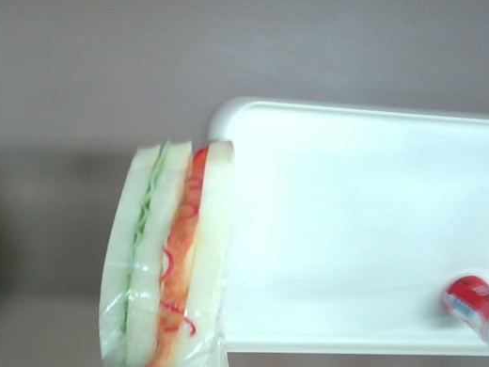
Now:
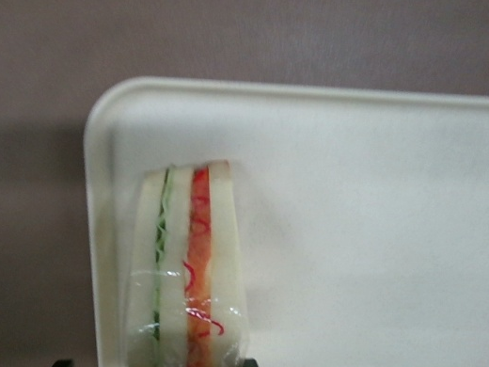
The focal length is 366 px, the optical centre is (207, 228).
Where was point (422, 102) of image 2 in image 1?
[405, 118]
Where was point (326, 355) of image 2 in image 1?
[348, 269]
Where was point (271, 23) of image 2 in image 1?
[327, 75]
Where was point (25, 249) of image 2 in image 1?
hidden
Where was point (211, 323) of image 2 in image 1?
moved
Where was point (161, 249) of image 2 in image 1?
moved
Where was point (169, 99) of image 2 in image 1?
[270, 113]
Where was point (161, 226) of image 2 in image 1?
moved
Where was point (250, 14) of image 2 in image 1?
[317, 69]
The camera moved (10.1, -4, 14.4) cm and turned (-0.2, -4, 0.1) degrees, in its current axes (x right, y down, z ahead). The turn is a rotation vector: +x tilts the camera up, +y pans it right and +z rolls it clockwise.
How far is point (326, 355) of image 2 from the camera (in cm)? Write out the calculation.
Same point in image 1: (348, 269)
Lens distortion: small
With the camera's turn undone = (348, 269) rotated by (0.2, 4, -0.1) degrees = (378, 269)
Shift in y = 269 − 355 = -86 px
Pixels from centre = 269 − 228 = 41 px
Depth = (focal length × move down − pixels from centre × move ahead) ÷ shift = (366 × (-4) − 41 × 14.4) ÷ (-86) = (-1464 − 590.4) ÷ (-86) = -2054.4 ÷ (-86) = 23.9 cm
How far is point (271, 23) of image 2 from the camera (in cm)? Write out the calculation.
Same point in image 1: (327, 75)
Lens distortion: small
With the camera's turn undone = (327, 75) rotated by (0.2, 4, -0.1) degrees = (356, 69)
Shift in x = 356 − 271 = 85 px
Pixels from centre = 356 − 207 = 149 px
Depth = (focal length × move right − pixels from centre × move ahead) ÷ shift = (366 × 10.1 − 149 × 14.4) ÷ 85 = (3696.6 − 2145.6) ÷ 85 = 1551 ÷ 85 = 18.2 cm
